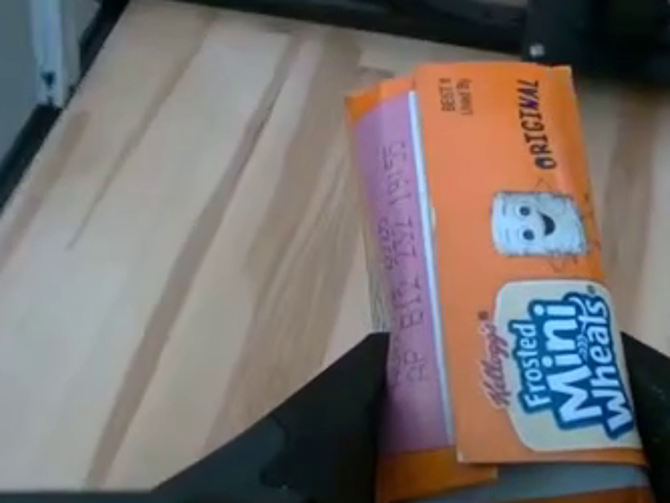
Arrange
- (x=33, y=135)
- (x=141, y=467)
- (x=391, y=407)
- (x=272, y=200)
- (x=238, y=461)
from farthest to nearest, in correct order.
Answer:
(x=33, y=135) > (x=272, y=200) > (x=141, y=467) > (x=391, y=407) > (x=238, y=461)

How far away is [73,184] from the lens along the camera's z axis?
1.426ft

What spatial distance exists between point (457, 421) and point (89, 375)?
1.093ft

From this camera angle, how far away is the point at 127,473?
34.6 cm

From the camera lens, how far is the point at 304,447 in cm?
6.7

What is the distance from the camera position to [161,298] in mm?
388

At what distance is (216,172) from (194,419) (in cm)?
15.3

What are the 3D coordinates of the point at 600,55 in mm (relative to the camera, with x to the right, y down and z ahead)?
(162, -120, 377)

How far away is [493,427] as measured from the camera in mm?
78

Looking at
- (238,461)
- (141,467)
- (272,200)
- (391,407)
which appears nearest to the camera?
(238,461)

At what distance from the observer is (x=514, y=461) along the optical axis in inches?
2.98

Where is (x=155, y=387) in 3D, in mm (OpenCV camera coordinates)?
(-94, 72, 365)

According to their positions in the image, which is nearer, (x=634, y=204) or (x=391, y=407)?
(x=391, y=407)

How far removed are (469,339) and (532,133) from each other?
1.38 inches

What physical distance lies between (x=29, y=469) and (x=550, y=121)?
0.35 m

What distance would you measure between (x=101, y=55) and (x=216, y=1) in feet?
0.29

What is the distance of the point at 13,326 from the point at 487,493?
1.229ft

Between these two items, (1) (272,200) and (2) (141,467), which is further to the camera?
(1) (272,200)

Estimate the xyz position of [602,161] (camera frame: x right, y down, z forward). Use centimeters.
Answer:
(16.2, -5.4, 37.4)

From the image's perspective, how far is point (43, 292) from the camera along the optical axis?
1.325 feet

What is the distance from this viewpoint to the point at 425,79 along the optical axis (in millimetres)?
102

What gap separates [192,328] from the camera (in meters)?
0.38
